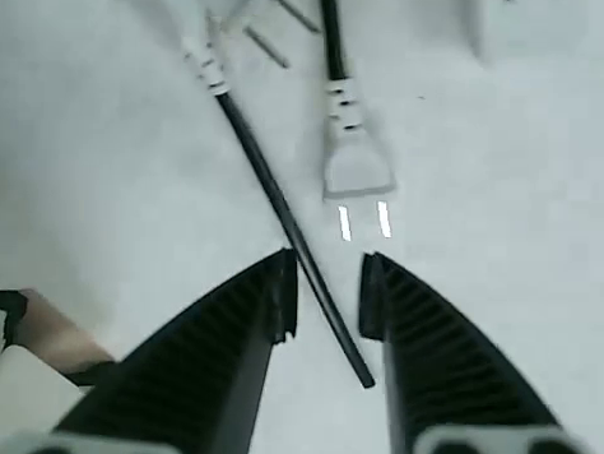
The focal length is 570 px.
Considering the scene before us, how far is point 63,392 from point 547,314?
0.170 meters

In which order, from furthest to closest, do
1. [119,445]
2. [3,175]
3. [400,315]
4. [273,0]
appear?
[3,175] > [273,0] > [400,315] > [119,445]

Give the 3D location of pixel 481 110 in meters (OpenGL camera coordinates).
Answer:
(0.054, 0.035, -0.170)

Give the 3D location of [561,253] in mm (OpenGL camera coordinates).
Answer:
(86, -9, -187)

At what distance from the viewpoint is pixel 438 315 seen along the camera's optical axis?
11.0 centimetres

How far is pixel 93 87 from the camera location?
179mm

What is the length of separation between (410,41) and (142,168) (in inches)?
3.71

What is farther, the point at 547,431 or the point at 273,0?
the point at 273,0

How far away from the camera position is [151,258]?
0.204 m

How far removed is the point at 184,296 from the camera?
210 millimetres

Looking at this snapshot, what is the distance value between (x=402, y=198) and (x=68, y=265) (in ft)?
0.392

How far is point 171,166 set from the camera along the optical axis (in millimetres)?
188

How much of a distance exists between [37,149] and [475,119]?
0.139 m

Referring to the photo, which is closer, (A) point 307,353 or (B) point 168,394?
(B) point 168,394

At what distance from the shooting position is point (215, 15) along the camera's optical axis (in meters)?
0.166

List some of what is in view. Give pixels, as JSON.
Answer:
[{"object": "cord", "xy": [258, 166]}]

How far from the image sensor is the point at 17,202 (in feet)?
0.655

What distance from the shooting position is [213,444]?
0.274 ft
